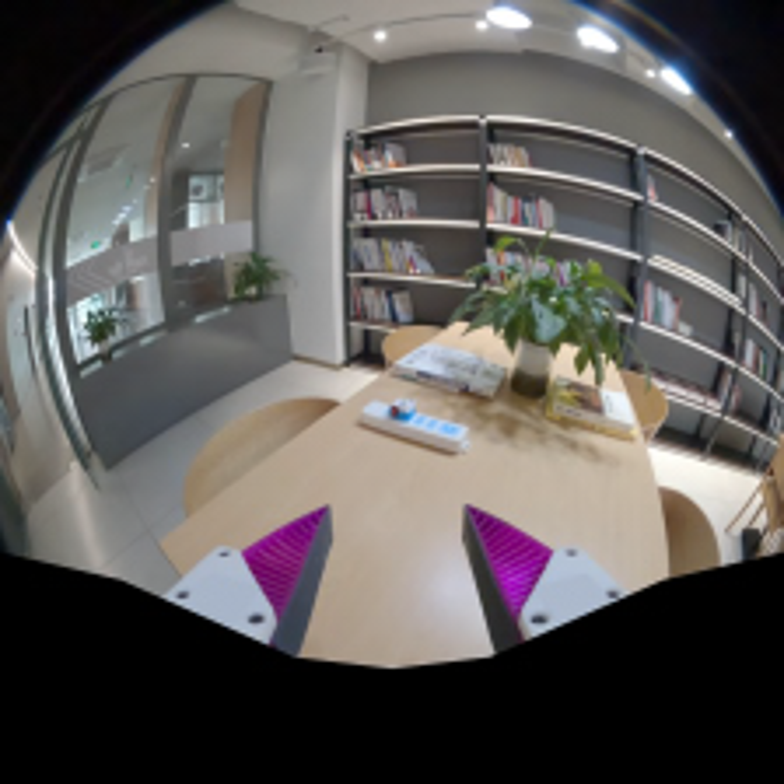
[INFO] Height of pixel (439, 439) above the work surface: 23 mm
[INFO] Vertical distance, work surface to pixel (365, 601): 0 mm
